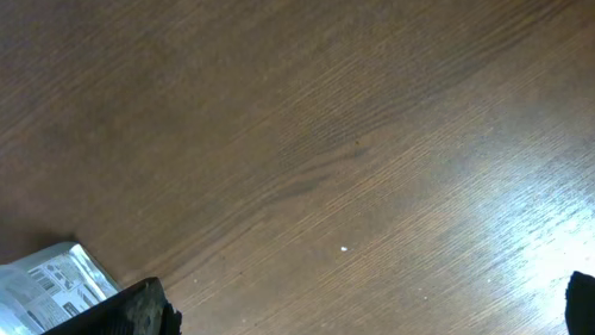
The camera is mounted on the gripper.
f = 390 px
How much does the wrist need to advance for the fingertips to be even with the container at pixel x=36, y=291?
4.9 inches
In which direction and by how much should the end effector translate sideways to align with the container at pixel x=36, y=291?
8.4 inches to the left
